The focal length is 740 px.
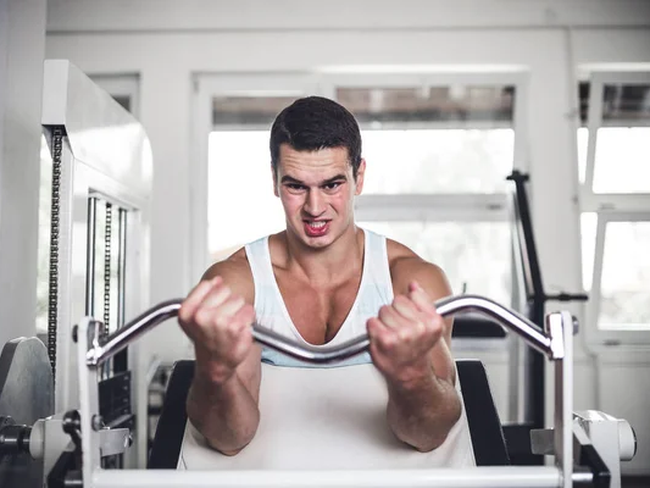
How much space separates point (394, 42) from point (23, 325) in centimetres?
255

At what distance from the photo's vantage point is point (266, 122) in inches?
155

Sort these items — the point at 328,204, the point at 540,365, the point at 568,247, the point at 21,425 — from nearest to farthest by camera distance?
the point at 21,425, the point at 328,204, the point at 540,365, the point at 568,247

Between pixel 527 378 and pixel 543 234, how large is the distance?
2.98ft

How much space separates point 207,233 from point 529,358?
5.72ft

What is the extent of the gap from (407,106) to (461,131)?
31cm

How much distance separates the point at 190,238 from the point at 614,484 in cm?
291

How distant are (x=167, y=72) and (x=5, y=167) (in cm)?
220

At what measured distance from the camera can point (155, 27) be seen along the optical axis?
12.4ft

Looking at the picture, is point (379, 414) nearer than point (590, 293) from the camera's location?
Yes

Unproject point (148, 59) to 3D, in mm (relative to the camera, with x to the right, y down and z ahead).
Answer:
(-906, -946, 3792)

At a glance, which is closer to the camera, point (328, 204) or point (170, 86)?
point (328, 204)

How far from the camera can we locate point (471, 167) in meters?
3.88

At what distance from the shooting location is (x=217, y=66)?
3.79 metres

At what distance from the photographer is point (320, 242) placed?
1650 millimetres

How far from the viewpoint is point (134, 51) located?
3799 millimetres

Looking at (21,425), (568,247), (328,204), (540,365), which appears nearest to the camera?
(21,425)

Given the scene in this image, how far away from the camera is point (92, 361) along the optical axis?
0.99m

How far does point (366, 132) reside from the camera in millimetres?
3908

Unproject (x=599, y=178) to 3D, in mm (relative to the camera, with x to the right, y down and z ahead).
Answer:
(1416, -337, 3839)

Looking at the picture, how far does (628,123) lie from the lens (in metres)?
3.89

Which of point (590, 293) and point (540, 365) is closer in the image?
point (540, 365)

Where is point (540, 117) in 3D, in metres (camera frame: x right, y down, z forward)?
(1.10, -0.64, 3.78)
